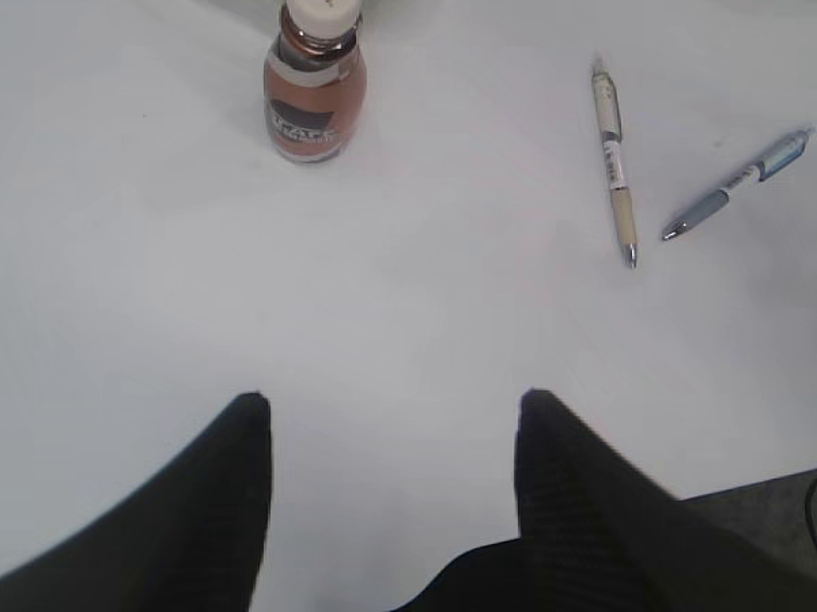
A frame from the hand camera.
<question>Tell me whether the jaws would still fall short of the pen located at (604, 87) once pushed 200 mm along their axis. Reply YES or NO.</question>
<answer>YES</answer>
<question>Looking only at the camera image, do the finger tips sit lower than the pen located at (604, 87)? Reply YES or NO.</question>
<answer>YES</answer>
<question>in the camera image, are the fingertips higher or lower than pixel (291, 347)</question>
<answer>lower</answer>
